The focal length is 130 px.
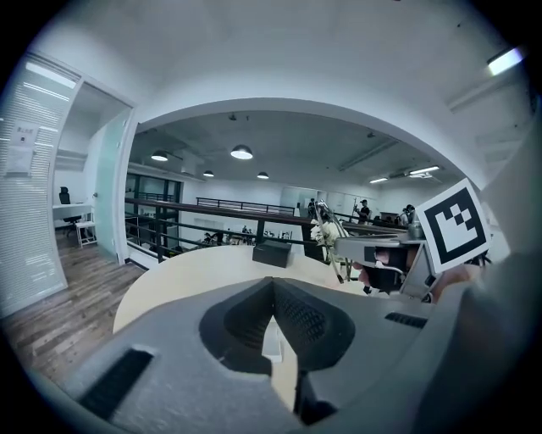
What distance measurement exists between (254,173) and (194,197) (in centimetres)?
363.1

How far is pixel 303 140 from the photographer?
12.643ft

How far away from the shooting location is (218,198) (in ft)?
21.67

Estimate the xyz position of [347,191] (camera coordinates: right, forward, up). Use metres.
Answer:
(4.153, 6.384, 1.313)

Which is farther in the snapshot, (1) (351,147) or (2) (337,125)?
(1) (351,147)

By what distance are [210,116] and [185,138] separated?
178.3cm

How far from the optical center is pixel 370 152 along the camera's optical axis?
3.57 m

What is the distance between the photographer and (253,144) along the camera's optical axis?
4414mm

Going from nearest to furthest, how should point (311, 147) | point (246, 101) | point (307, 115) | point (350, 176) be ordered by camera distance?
point (246, 101)
point (307, 115)
point (311, 147)
point (350, 176)

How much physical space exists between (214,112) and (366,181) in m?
7.83

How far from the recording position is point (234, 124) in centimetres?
313.4

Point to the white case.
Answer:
(271,341)

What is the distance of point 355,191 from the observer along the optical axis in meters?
6.35

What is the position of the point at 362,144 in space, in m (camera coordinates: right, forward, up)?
(2.962, 3.394, 2.322)

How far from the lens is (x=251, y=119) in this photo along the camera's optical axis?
114.45 inches

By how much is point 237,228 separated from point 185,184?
11.842ft

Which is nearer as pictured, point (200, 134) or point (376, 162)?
point (200, 134)

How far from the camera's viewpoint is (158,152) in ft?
9.08
